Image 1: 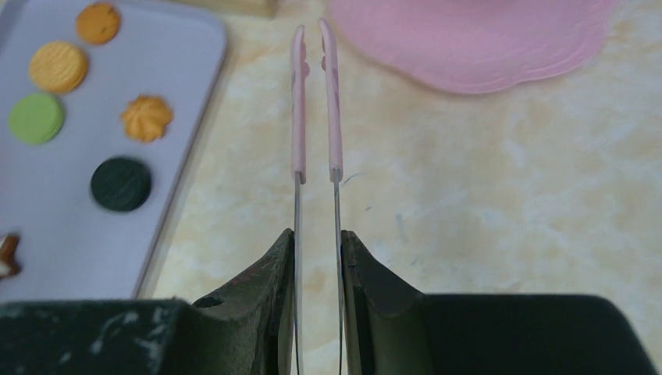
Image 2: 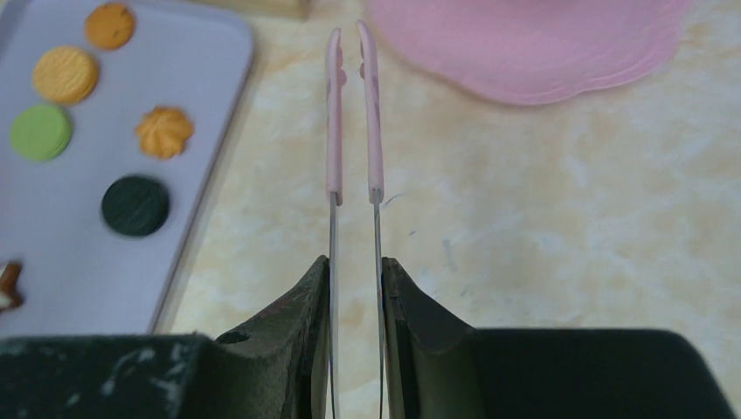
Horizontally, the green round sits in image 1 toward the left.
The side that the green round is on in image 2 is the left.
